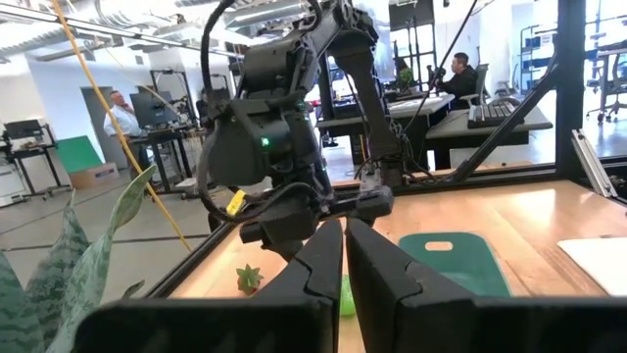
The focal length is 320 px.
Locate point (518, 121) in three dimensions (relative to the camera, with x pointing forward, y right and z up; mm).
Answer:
(677, 436, 126)

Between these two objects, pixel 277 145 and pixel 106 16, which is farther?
pixel 106 16

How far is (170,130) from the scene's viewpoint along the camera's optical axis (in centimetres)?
422.3

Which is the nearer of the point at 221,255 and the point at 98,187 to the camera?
the point at 221,255

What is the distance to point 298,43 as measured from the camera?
31.6 cm

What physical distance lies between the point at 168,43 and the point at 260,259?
5441mm

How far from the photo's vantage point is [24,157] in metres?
4.63

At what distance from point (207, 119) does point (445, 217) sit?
475 mm

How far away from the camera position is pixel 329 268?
70 millimetres

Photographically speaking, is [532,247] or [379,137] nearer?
[532,247]

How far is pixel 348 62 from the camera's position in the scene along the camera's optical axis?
547mm

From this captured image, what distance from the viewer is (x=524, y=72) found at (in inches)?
160.79

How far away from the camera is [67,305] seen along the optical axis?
16.4 cm

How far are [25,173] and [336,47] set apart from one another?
19.743 ft

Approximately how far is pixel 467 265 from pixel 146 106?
4.55m

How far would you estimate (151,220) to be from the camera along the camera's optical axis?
3.77 meters

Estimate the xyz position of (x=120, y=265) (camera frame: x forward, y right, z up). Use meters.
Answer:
(2.707, -1.680, -0.736)

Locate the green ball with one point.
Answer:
(347,297)
